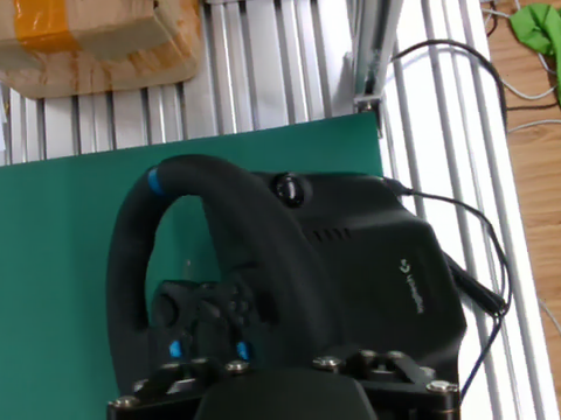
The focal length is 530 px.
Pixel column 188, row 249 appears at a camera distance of 553mm.
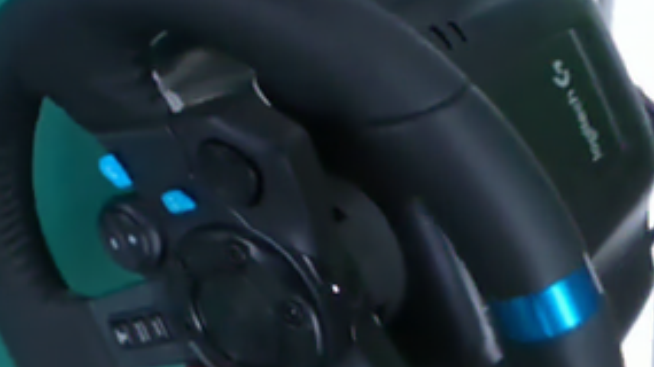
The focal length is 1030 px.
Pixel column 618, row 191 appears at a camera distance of 469mm.
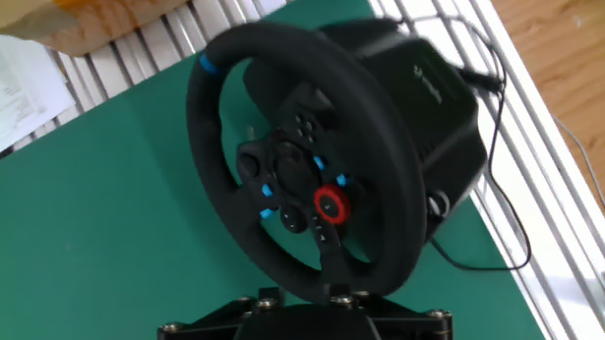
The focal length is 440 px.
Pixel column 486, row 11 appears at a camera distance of 539mm.
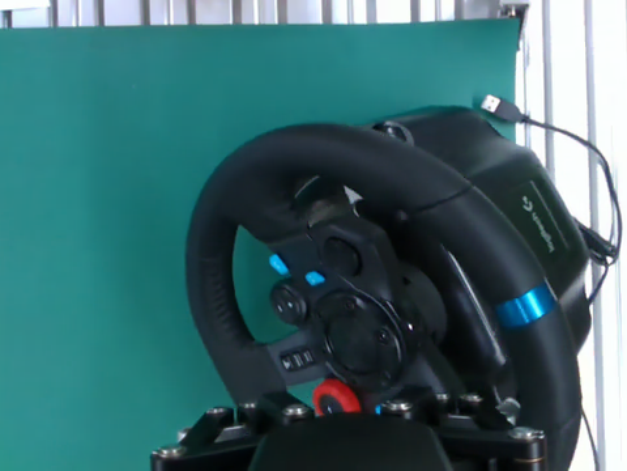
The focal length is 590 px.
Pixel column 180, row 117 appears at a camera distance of 533mm.
